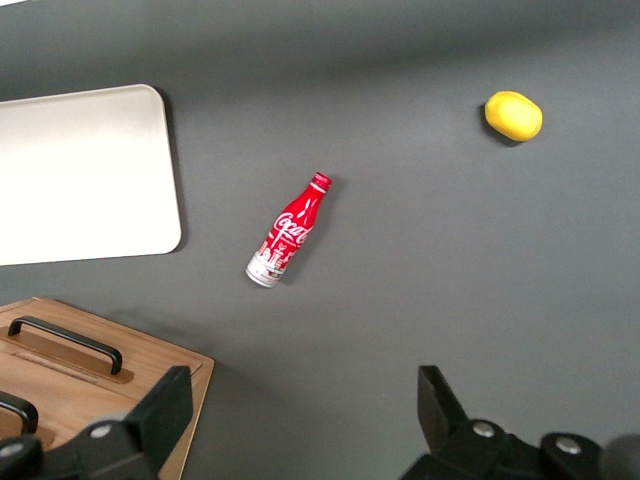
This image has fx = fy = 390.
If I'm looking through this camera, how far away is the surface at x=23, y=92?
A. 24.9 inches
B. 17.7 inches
A.
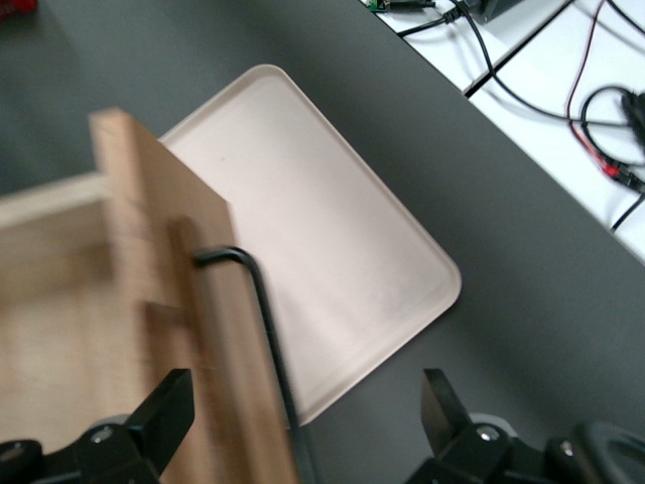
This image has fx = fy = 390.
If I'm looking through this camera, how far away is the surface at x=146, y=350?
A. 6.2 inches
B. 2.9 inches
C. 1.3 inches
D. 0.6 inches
A.
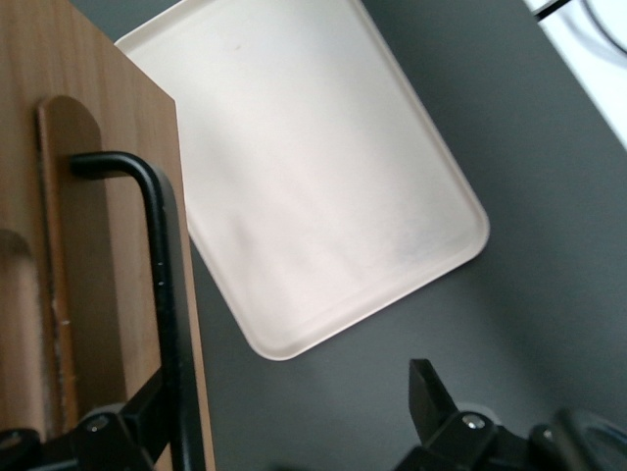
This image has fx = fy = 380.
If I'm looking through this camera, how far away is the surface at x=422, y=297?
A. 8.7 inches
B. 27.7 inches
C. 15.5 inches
C.
